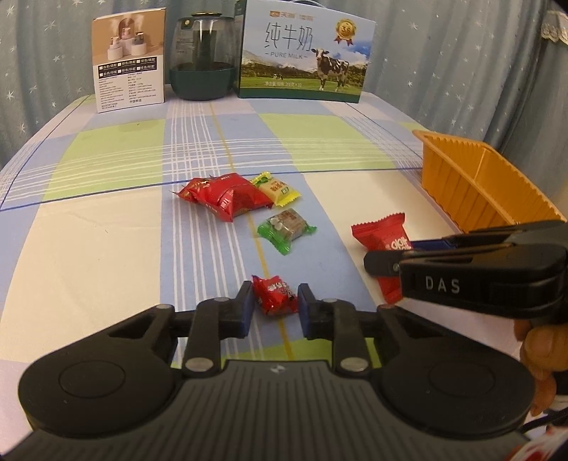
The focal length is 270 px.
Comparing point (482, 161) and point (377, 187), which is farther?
point (482, 161)

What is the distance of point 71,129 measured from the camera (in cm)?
32.2

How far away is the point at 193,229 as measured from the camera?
0.21 metres

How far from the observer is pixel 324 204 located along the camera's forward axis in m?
0.25

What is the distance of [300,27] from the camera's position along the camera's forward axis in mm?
391

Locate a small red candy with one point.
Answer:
(274, 294)

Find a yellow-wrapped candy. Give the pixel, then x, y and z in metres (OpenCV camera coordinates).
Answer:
[275, 187], at (-0.002, -0.034, 0.247)

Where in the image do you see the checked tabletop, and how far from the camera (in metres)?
(106,227), 0.196 metres

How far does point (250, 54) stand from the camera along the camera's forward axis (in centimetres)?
40.6

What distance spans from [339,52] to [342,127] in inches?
7.57

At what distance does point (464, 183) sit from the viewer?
0.738 ft

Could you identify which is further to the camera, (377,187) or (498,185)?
(498,185)

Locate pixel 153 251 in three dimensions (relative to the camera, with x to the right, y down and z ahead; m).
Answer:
(-0.094, 0.021, 0.187)

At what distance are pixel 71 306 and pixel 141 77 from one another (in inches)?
15.87

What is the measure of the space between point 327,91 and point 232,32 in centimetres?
23.0

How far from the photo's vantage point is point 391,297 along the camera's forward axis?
0.586 ft

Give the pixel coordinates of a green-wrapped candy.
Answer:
(285, 231)

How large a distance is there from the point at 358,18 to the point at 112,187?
0.53 meters

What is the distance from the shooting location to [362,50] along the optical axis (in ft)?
1.47

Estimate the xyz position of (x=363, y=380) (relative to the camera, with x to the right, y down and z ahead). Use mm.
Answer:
(21, 39, 55)

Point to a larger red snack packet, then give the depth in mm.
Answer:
(223, 195), 199 mm

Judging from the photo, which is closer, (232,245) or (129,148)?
(232,245)

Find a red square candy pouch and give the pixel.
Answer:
[384, 244]
